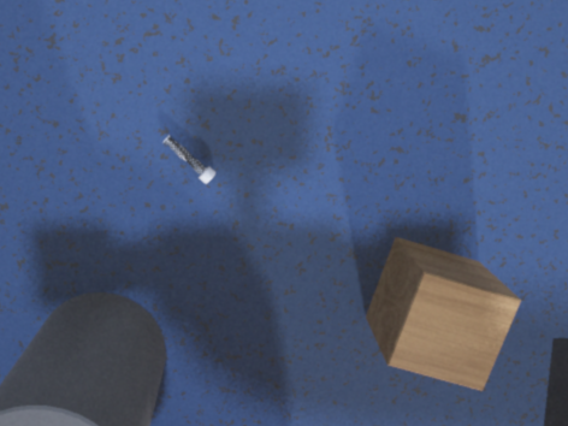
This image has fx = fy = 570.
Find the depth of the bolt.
224 millimeters
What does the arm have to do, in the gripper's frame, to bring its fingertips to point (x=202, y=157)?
16 millimeters to the left, 13 millimeters up and 137 millimeters forward
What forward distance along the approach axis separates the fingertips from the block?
99 millimeters
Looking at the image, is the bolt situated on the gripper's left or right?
left
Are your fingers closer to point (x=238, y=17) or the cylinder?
the cylinder
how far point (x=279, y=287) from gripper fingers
145 millimeters
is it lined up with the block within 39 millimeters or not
nope
